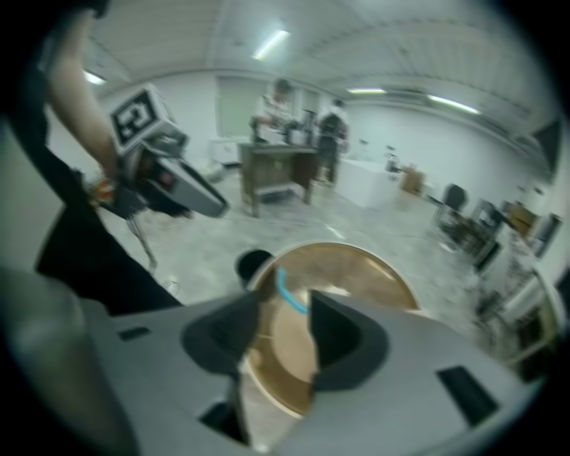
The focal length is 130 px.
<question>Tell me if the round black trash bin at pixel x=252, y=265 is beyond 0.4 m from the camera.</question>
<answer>yes</answer>
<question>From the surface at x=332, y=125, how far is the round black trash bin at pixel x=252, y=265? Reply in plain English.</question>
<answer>Approximately 2.20 m.</answer>
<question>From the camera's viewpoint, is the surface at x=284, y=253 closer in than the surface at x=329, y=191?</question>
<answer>yes</answer>
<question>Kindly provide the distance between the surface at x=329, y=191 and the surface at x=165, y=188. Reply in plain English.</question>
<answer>2.29 m or so.</answer>
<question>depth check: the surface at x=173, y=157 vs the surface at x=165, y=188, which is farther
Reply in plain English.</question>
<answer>It would be the surface at x=173, y=157.</answer>
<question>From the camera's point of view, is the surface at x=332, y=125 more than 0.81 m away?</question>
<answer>yes</answer>
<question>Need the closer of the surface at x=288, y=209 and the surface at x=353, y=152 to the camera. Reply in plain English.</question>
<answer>Going with the surface at x=288, y=209.</answer>
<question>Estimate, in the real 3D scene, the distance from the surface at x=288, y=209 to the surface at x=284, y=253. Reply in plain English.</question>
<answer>Around 1.16 m, point to point.</answer>
